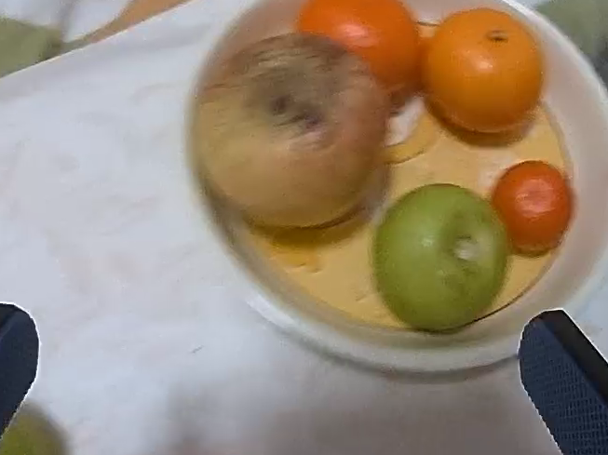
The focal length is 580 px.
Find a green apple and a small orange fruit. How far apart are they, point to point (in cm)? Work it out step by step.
Green apple: at (443, 243), depth ≈ 18.4 cm
Small orange fruit: at (484, 62), depth ≈ 22.9 cm
Offset across the image ≈ 7.4 cm
Depth offset = 22.9 - 18.4 = 4.5 cm
Distance = √(offset across the image² + depth offset²) = √(7.4² + 4.5²) = 8.7 cm
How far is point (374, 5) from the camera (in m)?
0.245
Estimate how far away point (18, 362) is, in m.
0.096
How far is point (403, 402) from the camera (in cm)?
20.6
